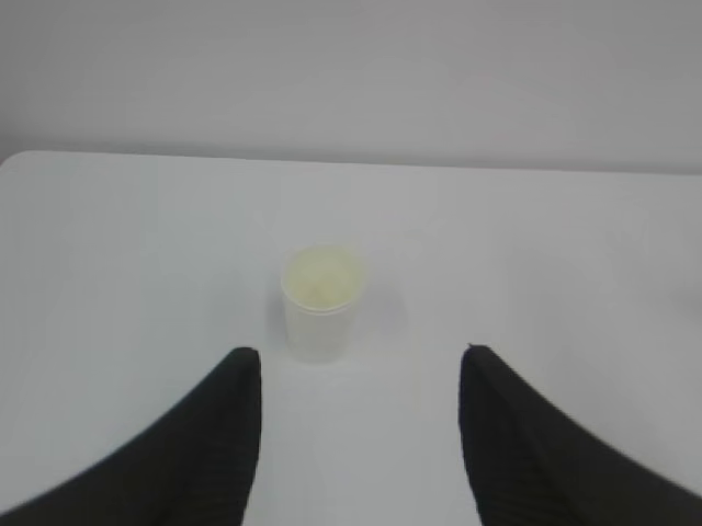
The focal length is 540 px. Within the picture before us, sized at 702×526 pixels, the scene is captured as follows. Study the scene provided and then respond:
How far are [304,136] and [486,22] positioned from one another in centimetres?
24.8

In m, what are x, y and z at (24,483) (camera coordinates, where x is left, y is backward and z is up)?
(0.210, -0.350, -0.154)

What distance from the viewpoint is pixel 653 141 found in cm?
70.8

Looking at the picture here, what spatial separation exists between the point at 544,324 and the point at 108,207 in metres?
0.453

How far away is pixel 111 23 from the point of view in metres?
0.549

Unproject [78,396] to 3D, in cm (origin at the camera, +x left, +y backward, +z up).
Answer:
(19.9, -39.9, -11.1)

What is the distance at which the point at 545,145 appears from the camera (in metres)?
0.707

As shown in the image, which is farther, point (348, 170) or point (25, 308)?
point (348, 170)

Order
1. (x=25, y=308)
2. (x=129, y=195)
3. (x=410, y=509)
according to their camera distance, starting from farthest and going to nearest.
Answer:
1. (x=129, y=195)
2. (x=25, y=308)
3. (x=410, y=509)

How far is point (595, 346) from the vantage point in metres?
0.502

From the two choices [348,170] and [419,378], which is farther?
[348,170]

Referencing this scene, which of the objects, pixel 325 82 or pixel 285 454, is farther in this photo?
pixel 325 82

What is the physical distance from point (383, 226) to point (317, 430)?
0.888 ft

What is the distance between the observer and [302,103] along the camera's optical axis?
63.9 centimetres

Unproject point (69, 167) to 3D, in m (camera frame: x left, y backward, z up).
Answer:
(0.311, -0.601, 0.086)

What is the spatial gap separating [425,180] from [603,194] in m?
0.232

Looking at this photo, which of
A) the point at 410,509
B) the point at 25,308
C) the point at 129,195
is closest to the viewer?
the point at 410,509

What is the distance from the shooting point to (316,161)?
71.1cm

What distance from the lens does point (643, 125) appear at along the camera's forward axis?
686 millimetres

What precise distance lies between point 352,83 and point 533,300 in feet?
1.026

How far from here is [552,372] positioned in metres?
0.467

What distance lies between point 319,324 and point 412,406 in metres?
0.099

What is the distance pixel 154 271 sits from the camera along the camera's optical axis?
503 mm
